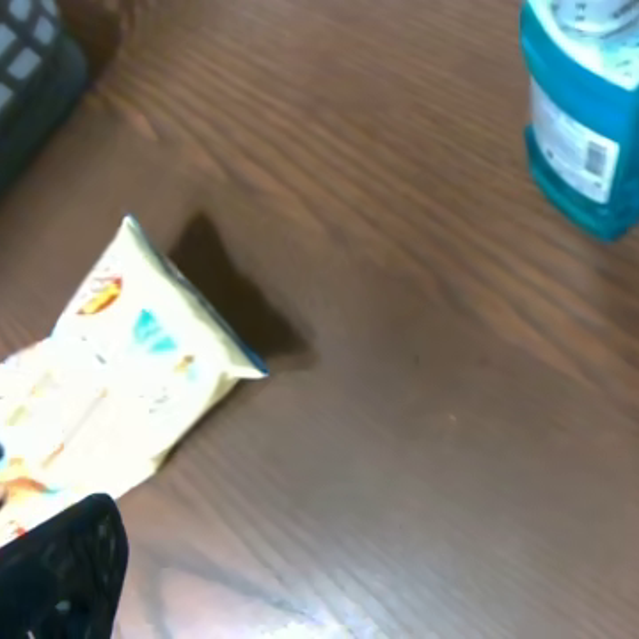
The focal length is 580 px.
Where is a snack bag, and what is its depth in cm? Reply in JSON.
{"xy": [59, 432], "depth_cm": 32.2}
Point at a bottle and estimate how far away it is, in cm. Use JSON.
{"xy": [607, 77], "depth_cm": 20.0}
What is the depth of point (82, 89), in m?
0.44
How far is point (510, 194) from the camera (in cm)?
34.2
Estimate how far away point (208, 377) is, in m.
0.30
